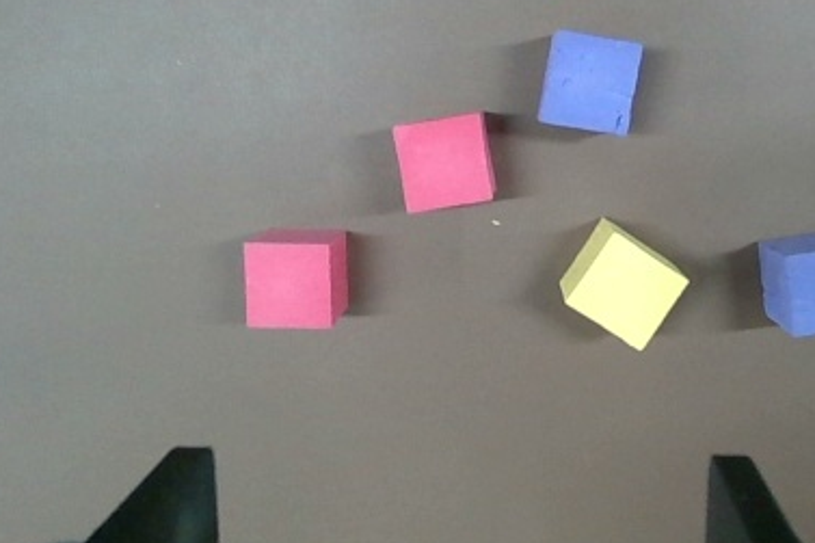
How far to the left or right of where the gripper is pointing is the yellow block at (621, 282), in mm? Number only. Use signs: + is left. -82
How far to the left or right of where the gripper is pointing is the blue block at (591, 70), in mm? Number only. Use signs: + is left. -60
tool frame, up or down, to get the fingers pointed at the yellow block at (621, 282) down
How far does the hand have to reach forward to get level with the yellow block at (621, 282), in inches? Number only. 16.0
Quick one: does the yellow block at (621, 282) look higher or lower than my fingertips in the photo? higher
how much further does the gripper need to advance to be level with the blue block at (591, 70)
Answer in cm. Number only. 40.2
